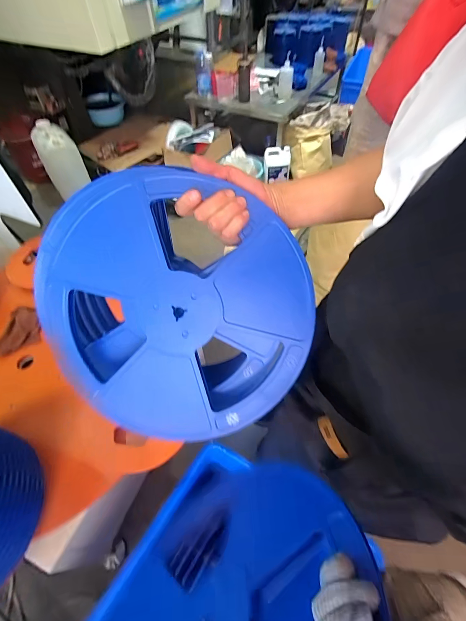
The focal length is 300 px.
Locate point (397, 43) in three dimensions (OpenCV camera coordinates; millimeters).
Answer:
(431, -698, 772)

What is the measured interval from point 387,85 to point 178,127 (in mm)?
1623

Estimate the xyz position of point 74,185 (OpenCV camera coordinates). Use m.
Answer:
(-0.998, -0.788, 1.916)

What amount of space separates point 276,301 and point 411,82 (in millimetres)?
892

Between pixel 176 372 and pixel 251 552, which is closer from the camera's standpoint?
pixel 251 552

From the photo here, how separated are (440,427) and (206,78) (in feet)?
8.29

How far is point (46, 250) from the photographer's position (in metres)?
0.36

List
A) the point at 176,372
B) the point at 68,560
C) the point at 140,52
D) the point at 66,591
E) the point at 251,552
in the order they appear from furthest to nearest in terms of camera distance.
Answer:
the point at 140,52 → the point at 66,591 → the point at 68,560 → the point at 176,372 → the point at 251,552

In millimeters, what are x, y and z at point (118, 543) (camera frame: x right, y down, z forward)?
(-376, 771, 1018)

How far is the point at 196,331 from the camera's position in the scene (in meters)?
0.37

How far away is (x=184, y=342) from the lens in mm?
371

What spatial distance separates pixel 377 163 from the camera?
35.7 cm

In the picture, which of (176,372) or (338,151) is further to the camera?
(338,151)

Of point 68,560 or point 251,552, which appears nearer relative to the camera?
point 251,552

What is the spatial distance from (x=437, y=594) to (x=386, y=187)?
319 mm

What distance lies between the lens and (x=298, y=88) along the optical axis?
2.13 meters

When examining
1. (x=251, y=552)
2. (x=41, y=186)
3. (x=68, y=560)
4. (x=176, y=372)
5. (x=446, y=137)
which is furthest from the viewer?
(x=41, y=186)

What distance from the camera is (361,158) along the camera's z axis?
36.6 cm

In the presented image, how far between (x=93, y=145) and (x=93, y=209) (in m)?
2.22

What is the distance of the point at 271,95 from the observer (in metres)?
2.13

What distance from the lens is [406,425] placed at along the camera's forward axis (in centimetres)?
23.7

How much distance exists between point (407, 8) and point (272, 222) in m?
0.87

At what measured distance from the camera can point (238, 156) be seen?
2.12 metres
